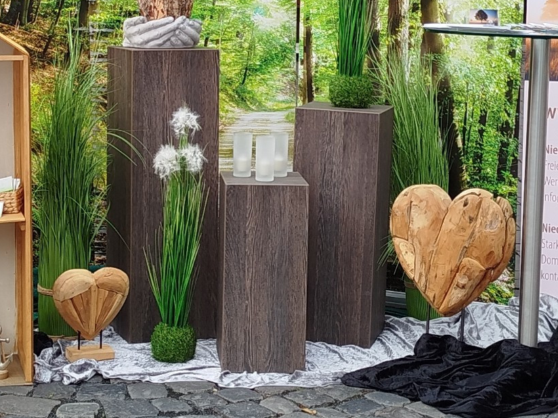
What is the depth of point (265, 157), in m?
3.906
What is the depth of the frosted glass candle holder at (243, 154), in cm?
397.9
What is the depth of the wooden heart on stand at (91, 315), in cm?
387.7
